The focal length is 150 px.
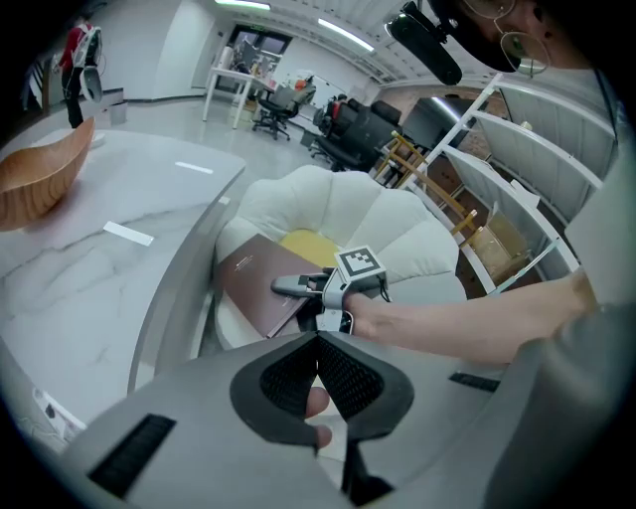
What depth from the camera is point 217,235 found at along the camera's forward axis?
343mm

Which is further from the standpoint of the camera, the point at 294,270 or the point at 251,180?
the point at 251,180

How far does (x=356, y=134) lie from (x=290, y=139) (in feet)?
5.068

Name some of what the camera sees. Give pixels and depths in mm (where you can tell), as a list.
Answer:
- book (250,287): 264 mm
- white seat (338,204): 575 mm
- marble table (119,198)
- wooden bowl (39,179)

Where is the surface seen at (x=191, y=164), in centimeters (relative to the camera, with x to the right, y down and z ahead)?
(-23.2, -17.5, 20.3)

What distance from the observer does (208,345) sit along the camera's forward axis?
342 millimetres

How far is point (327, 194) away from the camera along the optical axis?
562 mm

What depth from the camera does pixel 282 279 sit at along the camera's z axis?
0.795 feet

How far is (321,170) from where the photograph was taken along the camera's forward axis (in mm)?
553

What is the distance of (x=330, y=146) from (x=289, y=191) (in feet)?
3.354

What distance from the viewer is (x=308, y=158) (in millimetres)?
2003

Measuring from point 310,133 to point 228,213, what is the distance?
2.885m

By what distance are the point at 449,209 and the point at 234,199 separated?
1.971 metres

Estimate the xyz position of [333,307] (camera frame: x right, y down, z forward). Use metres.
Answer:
(0.022, 0.065, 0.198)

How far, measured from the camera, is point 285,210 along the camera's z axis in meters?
0.462

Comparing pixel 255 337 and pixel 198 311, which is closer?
pixel 255 337

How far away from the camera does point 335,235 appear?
60.7cm

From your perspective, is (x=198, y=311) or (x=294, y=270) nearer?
(x=294, y=270)
